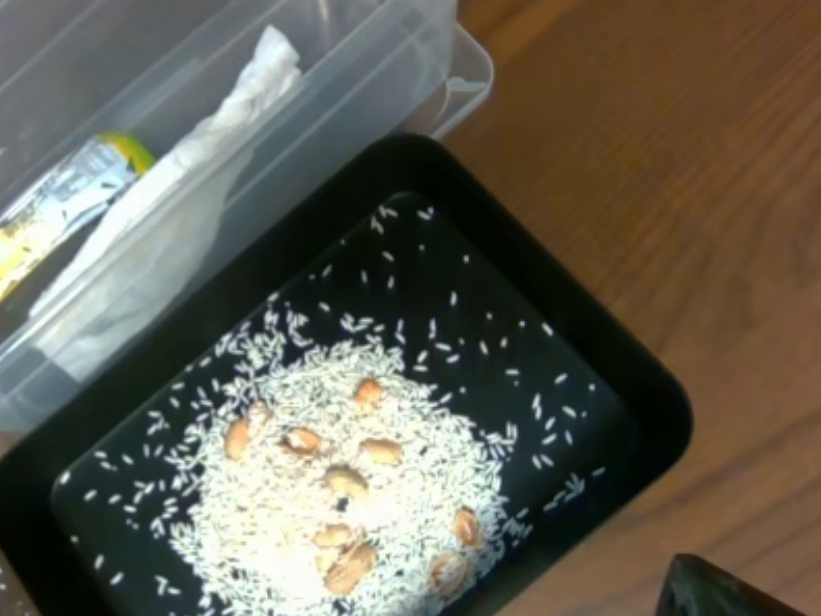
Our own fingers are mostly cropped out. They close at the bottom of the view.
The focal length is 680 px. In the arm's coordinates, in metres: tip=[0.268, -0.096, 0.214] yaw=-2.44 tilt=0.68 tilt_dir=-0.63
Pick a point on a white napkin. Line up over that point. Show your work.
White napkin: at (137, 287)
Where the gripper would land: (409, 550)
Gap right in the picture ≈ -0.118 m
Gap up in the picture ≈ 0.115 m
Picture right, in the arm's axes = (cos(yaw), sin(yaw)) = (cos(-2.44), sin(-2.44)) = (-0.764, -0.645)
Picture up, in the arm's axes = (-sin(yaw), cos(yaw)) = (0.645, -0.764)
Move = gap right × picture right + gap up × picture up = -0.118 × (-0.764, -0.645) + 0.115 × (0.645, -0.764) = (0.164, -0.012) m
New position = tip + move = (0.268, -0.096) + (0.164, -0.012) = (0.432, -0.108) m
Length of the move = √(0.164² + (-0.012)²) = 0.164 m
Already lined up (within 0.02 m)? 0.164 ≥ 0.02, so no
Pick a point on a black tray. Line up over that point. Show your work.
Black tray: at (403, 222)
Where the gripper would land: (409, 550)
Gap right in the picture ≈ 0.000 m
Gap up in the picture ≈ 0.158 m
Picture right, in the arm's axes = (cos(yaw), sin(yaw)) = (cos(-2.44), sin(-2.44)) = (-0.764, -0.645)
Picture up, in the arm's axes = (-sin(yaw), cos(yaw)) = (0.645, -0.764)
Move = gap right × picture right + gap up × picture up = 0.000 × (-0.764, -0.645) + 0.158 × (0.645, -0.764) = (0.102, -0.121) m
New position = tip + move = (0.268, -0.096) + (0.102, -0.121) = (0.370, -0.217) m
Length of the move = √(0.102² + (-0.121)²) = 0.158 m
Already lined up (within 0.02 m)? 0.158 ≥ 0.02, so no
